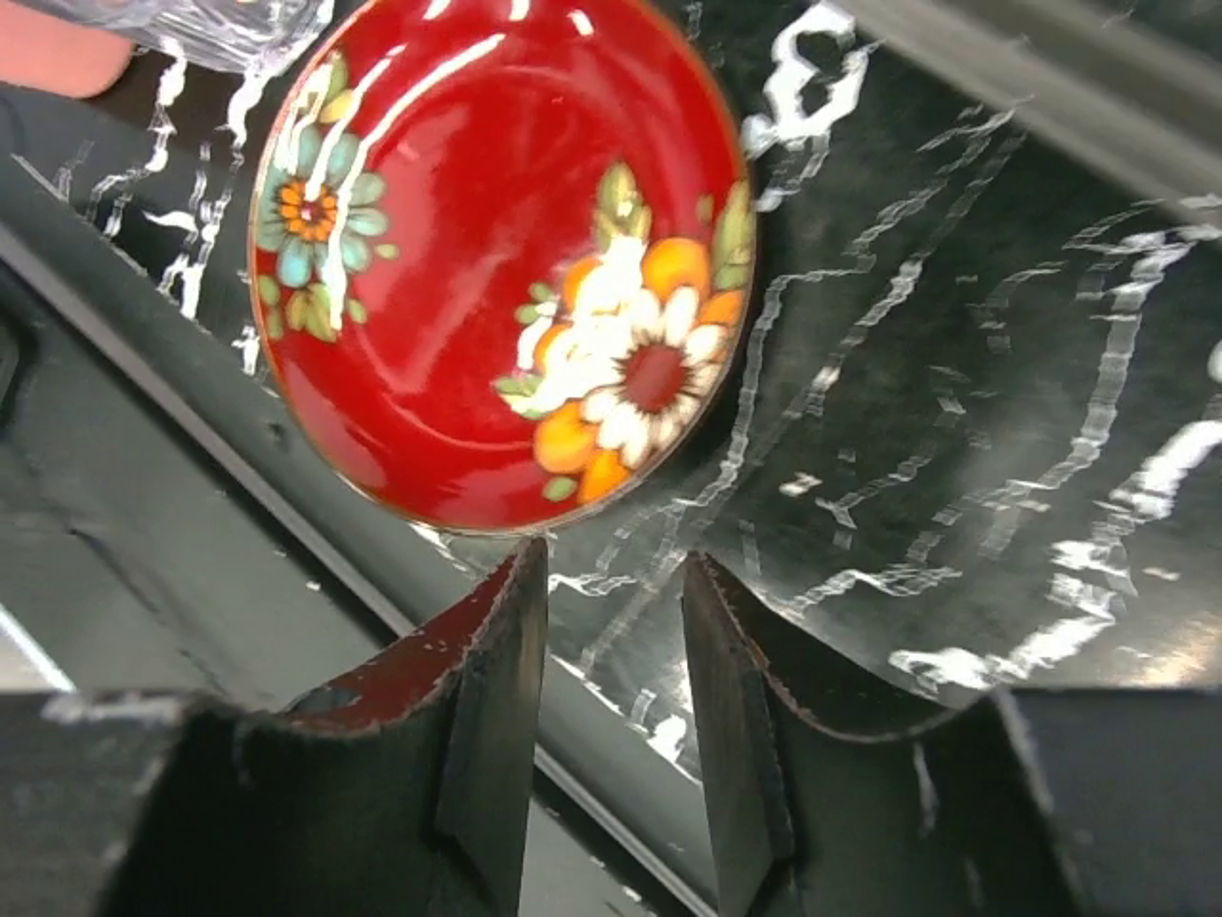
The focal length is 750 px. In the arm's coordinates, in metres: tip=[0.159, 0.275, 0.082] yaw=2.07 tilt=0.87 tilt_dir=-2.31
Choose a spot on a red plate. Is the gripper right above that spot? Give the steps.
Red plate: pixel (503, 220)
Spot straight below the gripper: (700, 519)
Offset right in the image: about -0.056 m
Offset up in the image: about 0.086 m
Image right, in the arm's axes = (cos(yaw), sin(yaw)) = (cos(2.07), sin(2.07)) = (-0.479, 0.878)
Image up, in the arm's axes = (-sin(yaw), cos(yaw)) = (-0.878, -0.479)
Move = offset right * image right + offset up * image up = -0.056 * (-0.479, 0.878) + 0.086 * (-0.878, -0.479) = (-0.049, -0.090) m
New position = tip + move = (0.159, 0.275) + (-0.049, -0.090) = (0.110, 0.185) m
Distance to move = sqrt((-0.049)^2 + (-0.090)^2) = 0.102 m
Lined up (within 0.02 m)? 0.102 >= 0.02, so no
